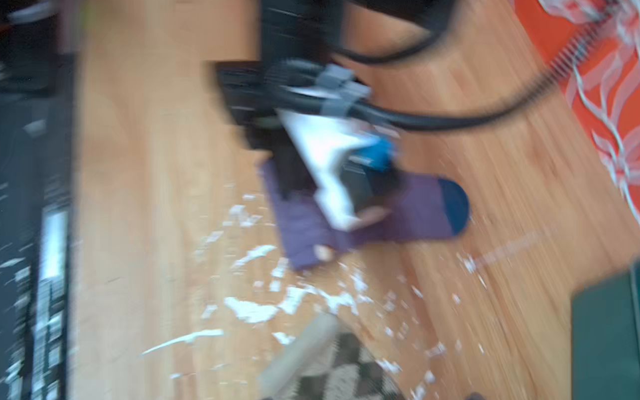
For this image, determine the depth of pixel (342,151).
18.5 cm
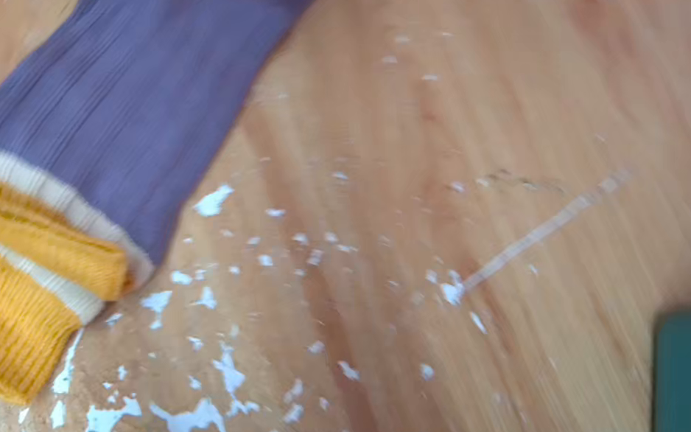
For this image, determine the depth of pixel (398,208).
29.3 cm
